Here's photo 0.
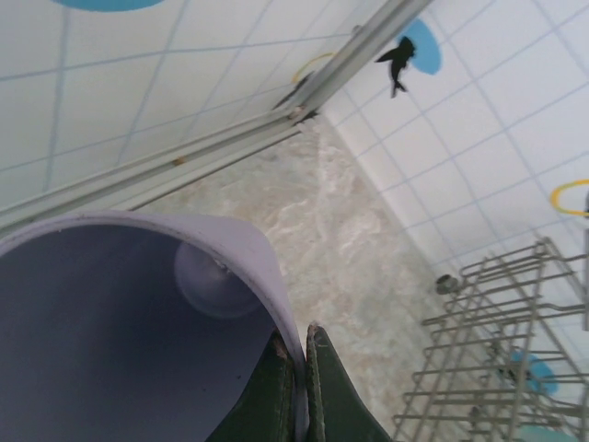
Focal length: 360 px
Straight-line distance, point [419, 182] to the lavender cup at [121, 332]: 495 mm.
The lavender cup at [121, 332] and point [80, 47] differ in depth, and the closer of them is the lavender cup at [121, 332].
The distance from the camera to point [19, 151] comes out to 247 mm.
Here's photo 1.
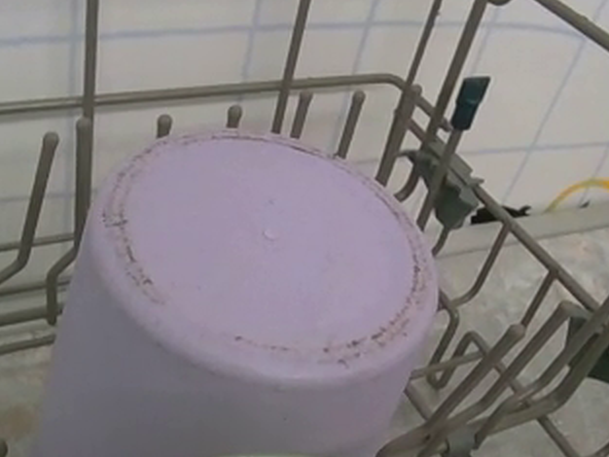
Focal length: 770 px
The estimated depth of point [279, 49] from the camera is 354 mm.
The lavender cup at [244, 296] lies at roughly 116 mm from the camera.
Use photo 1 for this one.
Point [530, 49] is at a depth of 430 mm.
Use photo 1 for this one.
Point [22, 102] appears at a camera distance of 308 mm.
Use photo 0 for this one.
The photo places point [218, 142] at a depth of 468 mm.
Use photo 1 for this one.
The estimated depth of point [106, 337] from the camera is 118 mm.
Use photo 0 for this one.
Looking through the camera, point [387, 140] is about 550 mm away.
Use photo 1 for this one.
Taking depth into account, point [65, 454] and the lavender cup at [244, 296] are 49 mm apart.
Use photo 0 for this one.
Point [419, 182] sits 551 mm from the camera.
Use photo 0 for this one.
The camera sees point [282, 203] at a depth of 440 mm.
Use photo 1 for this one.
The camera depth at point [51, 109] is 314 mm.
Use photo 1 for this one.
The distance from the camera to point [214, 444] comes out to 115 mm.
